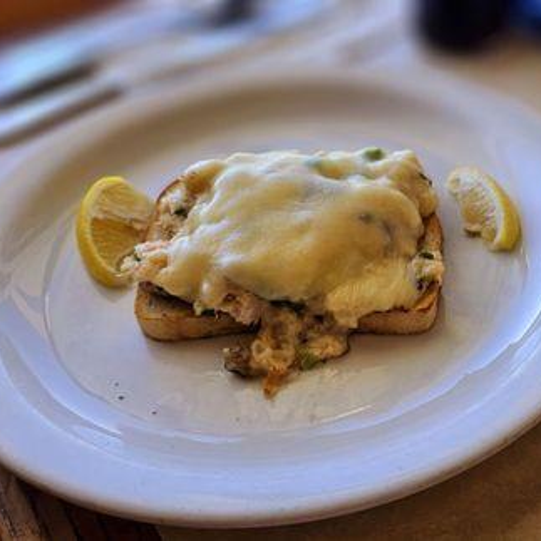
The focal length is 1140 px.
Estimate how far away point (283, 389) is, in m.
0.41
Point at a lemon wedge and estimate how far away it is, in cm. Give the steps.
Pixel: (111, 226)
Edge pixels: (101, 282), (121, 178)
Size in pixels = √((121 − 101)² + (282 − 178)²) = 106 px
True size ≈ 4.3 cm
Depth = focal length × true size ÷ size in pixels = 1140 × 4.3 ÷ 106 = 46.2 cm
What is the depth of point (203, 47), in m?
0.62
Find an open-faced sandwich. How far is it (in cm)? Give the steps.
Pixel: (292, 255)
Edge pixels: (124, 272), (439, 235)
Size in pixels = √((439 − 124)² + (272 − 235)²) = 317 px
True size ≈ 11.8 cm
Depth = focal length × true size ÷ size in pixels = 1140 × 11.8 ÷ 317 = 42.4 cm
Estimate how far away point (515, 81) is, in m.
0.60
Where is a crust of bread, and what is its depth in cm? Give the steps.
Pixel: (218, 324)
Edge pixels: (134, 307), (439, 293)
Size in pixels = √((439 − 134)² + (307 − 293)²) = 305 px
True size ≈ 11.4 cm
Depth = focal length × true size ÷ size in pixels = 1140 × 11.4 ÷ 305 = 42.6 cm
